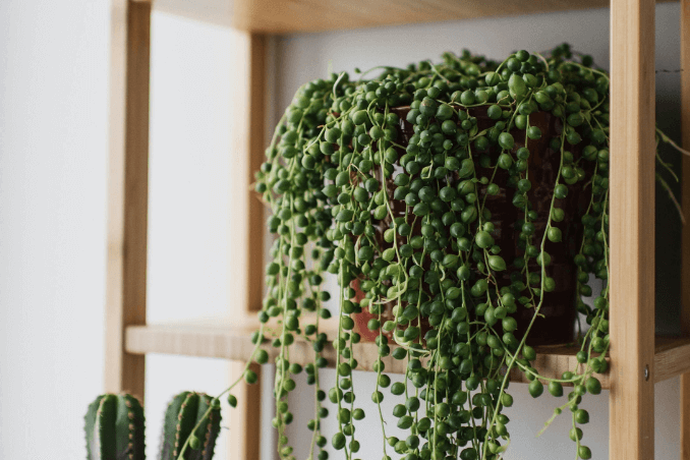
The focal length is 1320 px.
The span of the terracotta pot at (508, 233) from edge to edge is 5.2 inches.
